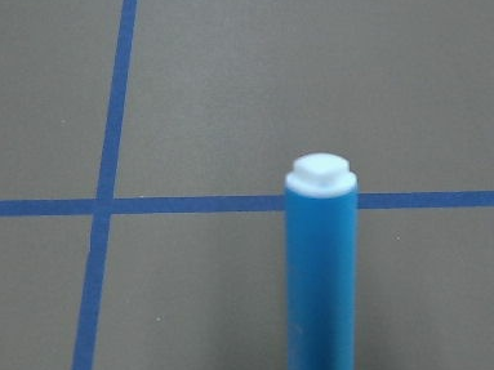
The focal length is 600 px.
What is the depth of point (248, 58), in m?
0.401
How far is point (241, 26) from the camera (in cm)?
41.6
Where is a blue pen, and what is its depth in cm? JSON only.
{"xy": [323, 191], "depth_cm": 14.0}
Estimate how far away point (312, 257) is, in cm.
14.3
